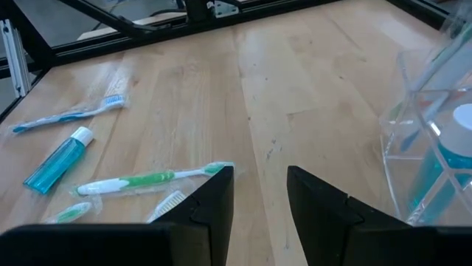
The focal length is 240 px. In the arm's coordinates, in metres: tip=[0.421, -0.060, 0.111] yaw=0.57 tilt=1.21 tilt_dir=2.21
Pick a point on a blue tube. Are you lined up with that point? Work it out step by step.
Blue tube: at (451, 151)
Where the gripper would land if it went straight down: (278, 263)
Offset right in the picture ≈ 0.105 m
Offset up in the picture ≈ 0.023 m
Picture right, in the arm's axes = (cos(yaw), sin(yaw)) = (cos(0.57), sin(0.57)) = (0.842, 0.540)
Picture up, in the arm's axes = (-sin(yaw), cos(yaw)) = (-0.540, 0.842)
Move = offset right * picture right + offset up * picture up = 0.105 * (0.842, 0.540) + 0.023 * (-0.540, 0.842) = (0.076, 0.076) m
Target = tip + move = (0.421, -0.060) + (0.076, 0.076) = (0.497, 0.016) m
Distance to move = sqrt(0.076^2 + 0.076^2) = 0.107 m
Lined up (within 0.02 m)? 0.107 >= 0.02, so no
